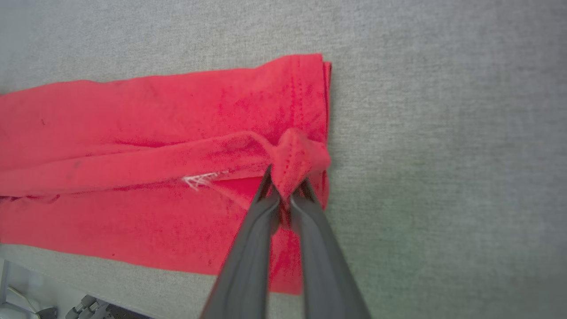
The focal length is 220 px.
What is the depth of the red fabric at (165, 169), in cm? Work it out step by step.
Physical span ≈ 13.1 cm
Edge pixels: (165, 76), (165, 268)
Span in pixels = 268 - 76 = 192 px
Depth = focal length * physical span / span in pixels = 220 * 13.1 / 192 = 15.0 cm
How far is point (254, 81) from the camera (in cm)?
12.6
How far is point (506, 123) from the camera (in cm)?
9.8
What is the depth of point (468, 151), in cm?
10.1
